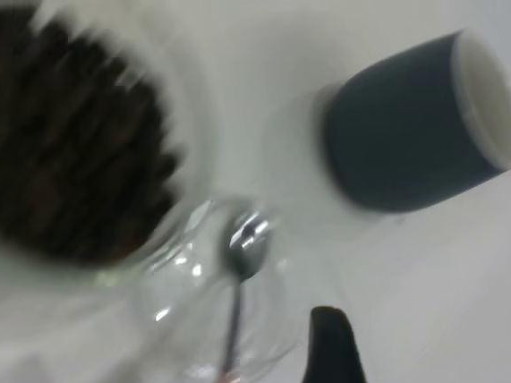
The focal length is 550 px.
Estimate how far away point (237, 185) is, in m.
0.29
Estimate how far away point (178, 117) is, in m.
0.27
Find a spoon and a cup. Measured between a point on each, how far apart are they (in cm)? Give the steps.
Spoon: pixel (249, 236), depth ~ 28.3 cm
Cup: pixel (421, 127), depth ~ 28.2 cm
Offset across the image ~ 10.4 cm
Depth offset = 28.3 - 28.2 = 0.1 cm
Total distance = sqrt(offset across the image**2 + depth offset**2) = sqrt(10.4**2 + 0.1**2) = 10.4 cm
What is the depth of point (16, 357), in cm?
19.5
